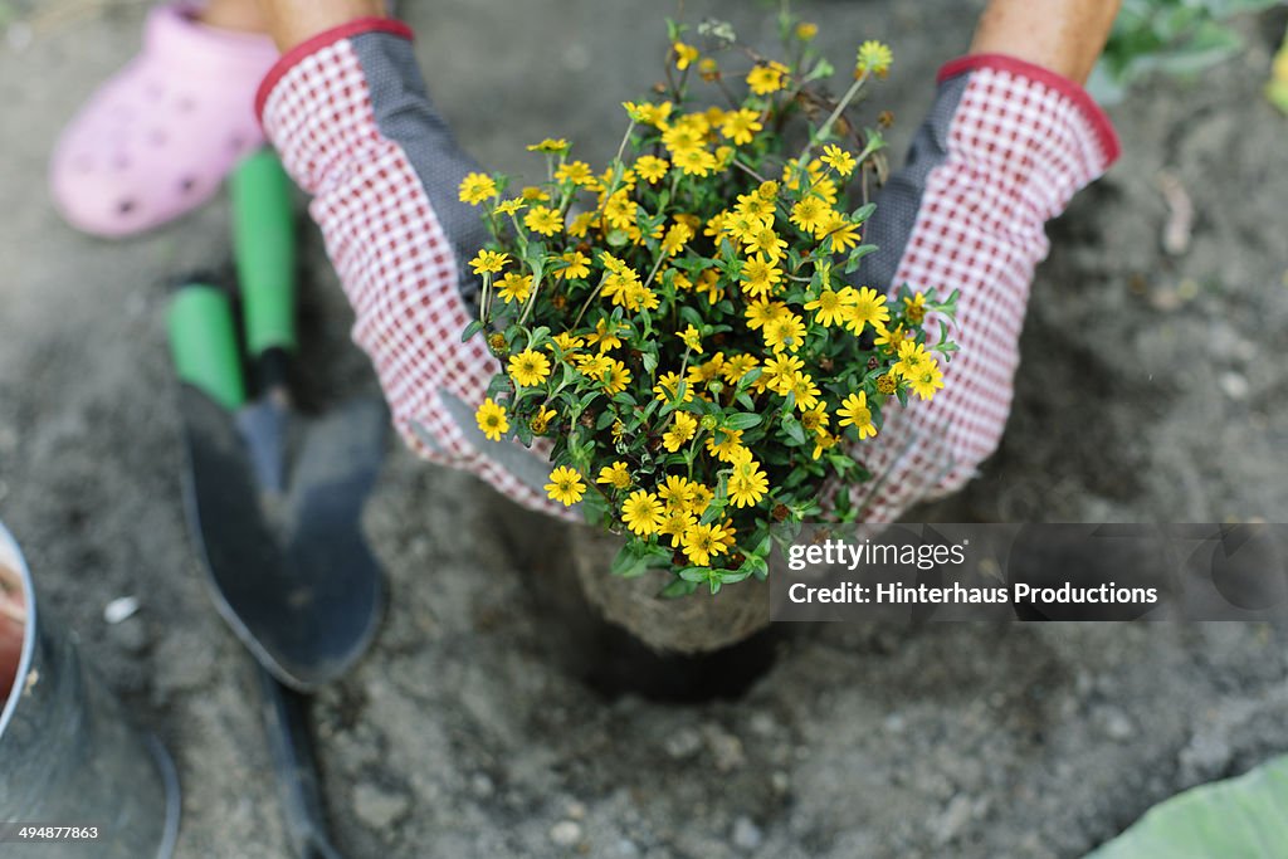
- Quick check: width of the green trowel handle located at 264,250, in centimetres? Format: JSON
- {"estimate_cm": 3.1}
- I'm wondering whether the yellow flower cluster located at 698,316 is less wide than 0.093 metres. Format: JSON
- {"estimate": false}
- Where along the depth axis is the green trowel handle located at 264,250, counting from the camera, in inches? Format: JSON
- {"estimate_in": 35.3}
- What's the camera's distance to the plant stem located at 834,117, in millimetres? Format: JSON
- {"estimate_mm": 630}
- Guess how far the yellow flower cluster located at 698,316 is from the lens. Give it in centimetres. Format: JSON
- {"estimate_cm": 60.6}
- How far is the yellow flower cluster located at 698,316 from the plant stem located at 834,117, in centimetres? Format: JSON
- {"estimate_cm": 9.6}
